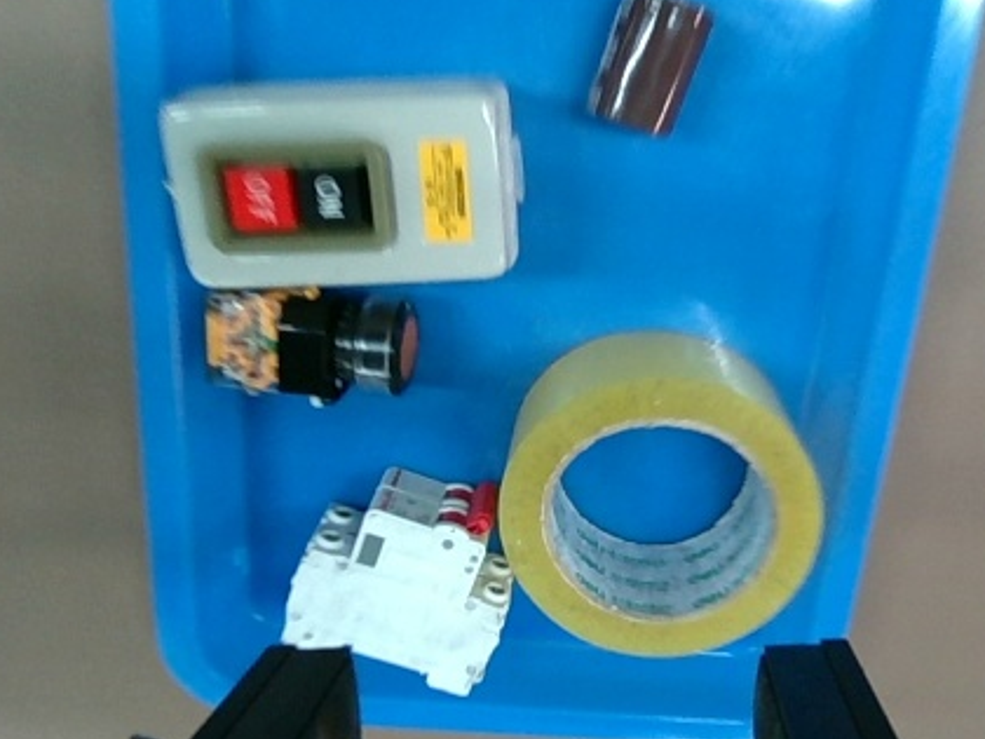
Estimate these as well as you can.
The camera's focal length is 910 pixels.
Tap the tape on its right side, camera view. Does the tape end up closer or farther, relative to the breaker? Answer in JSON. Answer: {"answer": "closer"}
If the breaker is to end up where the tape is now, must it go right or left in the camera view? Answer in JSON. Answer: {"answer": "right"}
